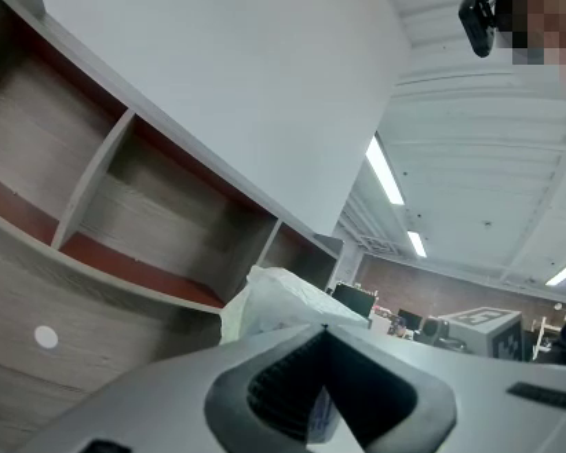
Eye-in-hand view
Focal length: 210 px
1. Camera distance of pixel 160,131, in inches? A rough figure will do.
Approximately 11 in.
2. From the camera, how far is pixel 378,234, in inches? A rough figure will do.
Looks like 197 in.
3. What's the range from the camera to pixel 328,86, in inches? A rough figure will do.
That's 25 in.
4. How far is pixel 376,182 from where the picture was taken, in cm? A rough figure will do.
306 cm, roughly.
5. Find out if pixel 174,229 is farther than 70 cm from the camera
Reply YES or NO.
NO.
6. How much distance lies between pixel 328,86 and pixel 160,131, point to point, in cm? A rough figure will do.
About 60 cm apart.
